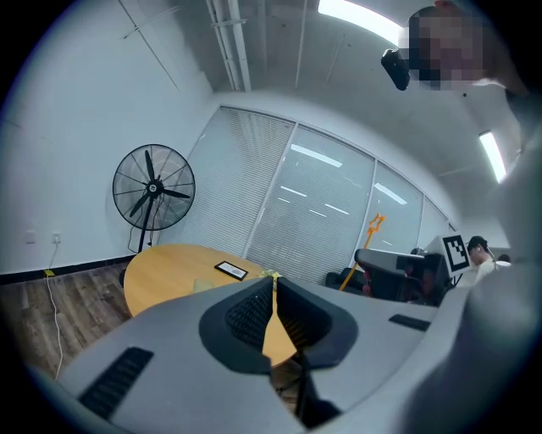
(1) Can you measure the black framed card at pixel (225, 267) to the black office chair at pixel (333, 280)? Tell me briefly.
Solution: Straight line: 1.003 m.
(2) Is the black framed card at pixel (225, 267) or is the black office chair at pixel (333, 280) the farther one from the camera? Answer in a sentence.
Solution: The black office chair is further away.
